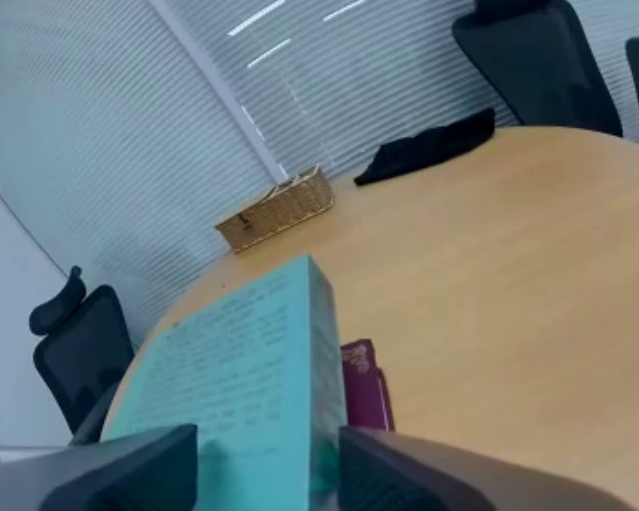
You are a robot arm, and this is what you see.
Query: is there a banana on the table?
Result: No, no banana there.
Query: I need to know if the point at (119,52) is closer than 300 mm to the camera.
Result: No
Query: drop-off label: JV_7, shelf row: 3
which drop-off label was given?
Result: JV_7
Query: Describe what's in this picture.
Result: A tilted view of a light wood table with a teal box-like object covered in writing between dark gripper fingers, a maroon booklet-like item, a wicker basket and a black cloth on it, plus office chairs and window blinds behind.
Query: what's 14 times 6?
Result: 14 times 6 is 84.
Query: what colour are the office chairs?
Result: The office chairs are black.
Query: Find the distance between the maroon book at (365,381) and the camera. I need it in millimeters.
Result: 170 mm
